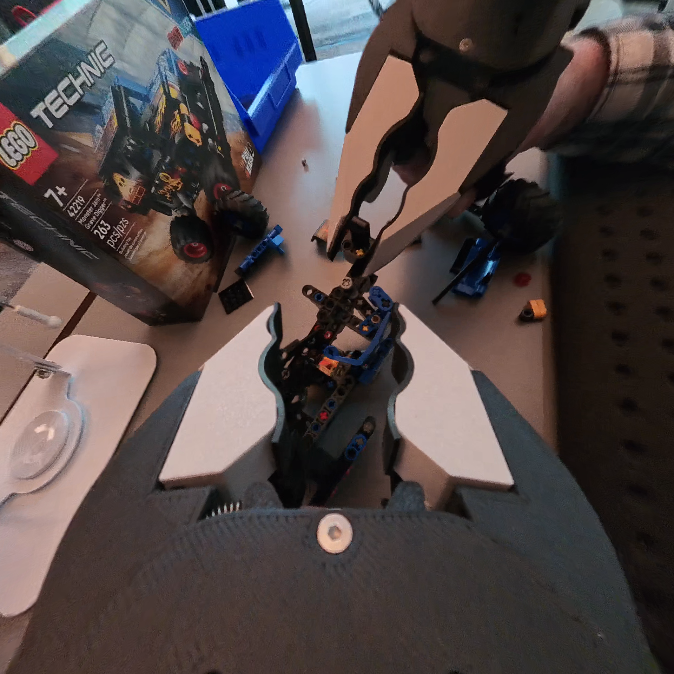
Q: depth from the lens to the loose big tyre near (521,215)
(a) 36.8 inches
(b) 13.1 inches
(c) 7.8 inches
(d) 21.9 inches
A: (c)
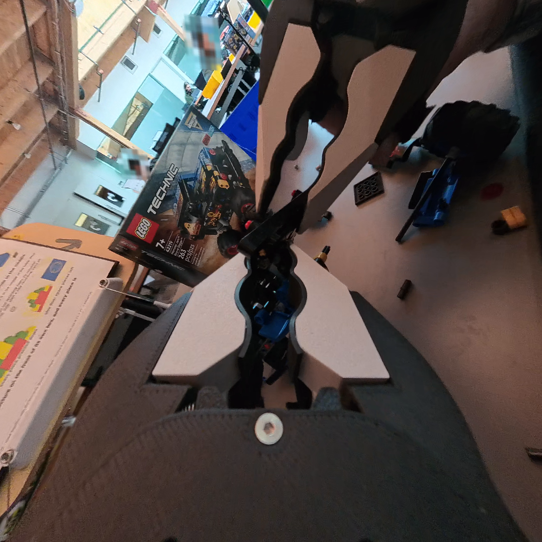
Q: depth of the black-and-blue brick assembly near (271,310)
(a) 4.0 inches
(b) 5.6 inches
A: (b)
